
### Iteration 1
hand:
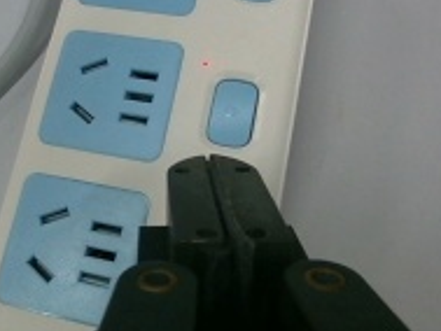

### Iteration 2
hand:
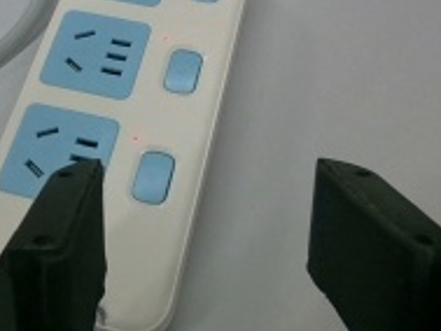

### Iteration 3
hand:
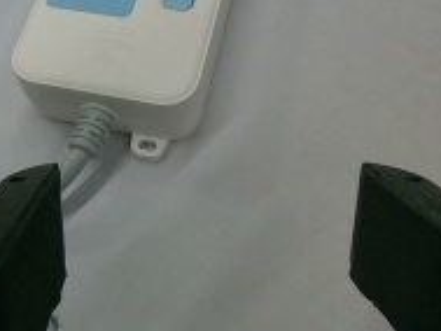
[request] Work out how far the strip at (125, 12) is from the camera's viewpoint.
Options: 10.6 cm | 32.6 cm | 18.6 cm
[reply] 18.6 cm
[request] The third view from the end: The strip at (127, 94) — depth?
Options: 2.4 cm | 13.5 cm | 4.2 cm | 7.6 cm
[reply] 13.5 cm
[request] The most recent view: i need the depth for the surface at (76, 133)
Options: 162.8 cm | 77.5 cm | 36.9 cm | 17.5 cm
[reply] 17.5 cm
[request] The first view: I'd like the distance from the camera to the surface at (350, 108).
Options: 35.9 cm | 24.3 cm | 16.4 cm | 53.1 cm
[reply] 16.4 cm
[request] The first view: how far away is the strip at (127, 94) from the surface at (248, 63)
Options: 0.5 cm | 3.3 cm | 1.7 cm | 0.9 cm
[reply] 3.3 cm
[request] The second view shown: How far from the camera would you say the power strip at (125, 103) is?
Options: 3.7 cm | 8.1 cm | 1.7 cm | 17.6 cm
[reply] 17.6 cm
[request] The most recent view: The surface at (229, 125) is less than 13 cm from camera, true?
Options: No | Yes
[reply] No
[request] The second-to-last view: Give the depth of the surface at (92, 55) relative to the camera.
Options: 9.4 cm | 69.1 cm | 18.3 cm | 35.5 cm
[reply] 18.3 cm
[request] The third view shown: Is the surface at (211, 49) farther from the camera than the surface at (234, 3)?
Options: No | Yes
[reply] No
